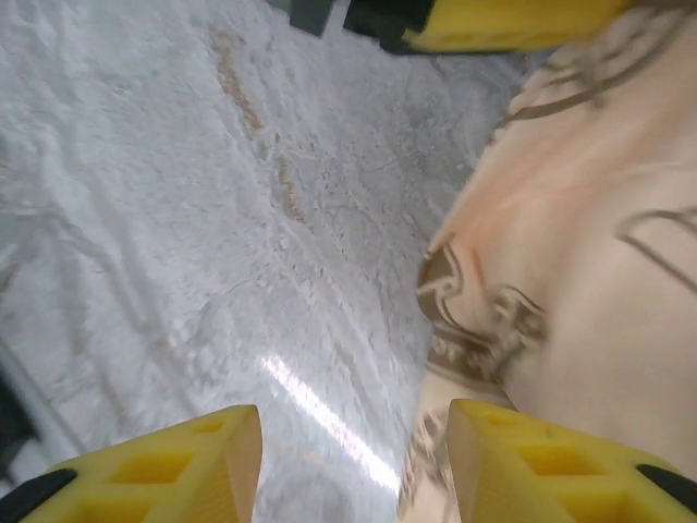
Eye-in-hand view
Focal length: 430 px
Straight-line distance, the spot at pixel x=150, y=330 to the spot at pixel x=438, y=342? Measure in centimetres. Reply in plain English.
The straight-line distance between the spot at pixel x=150, y=330 and the spot at pixel x=438, y=342 is 14.5cm.

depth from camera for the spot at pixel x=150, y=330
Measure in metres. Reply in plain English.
The spot at pixel x=150, y=330 has a depth from the camera of 0.216m.

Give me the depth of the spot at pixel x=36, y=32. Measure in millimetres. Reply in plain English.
The camera sees the spot at pixel x=36, y=32 at a depth of 269mm.

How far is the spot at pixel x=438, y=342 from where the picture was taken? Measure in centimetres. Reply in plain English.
The spot at pixel x=438, y=342 lies at roughly 16.5cm from the camera.

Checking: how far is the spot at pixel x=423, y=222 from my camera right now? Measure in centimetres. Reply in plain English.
The spot at pixel x=423, y=222 is at a depth of 18.0cm.

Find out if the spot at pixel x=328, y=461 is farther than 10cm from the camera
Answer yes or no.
Yes

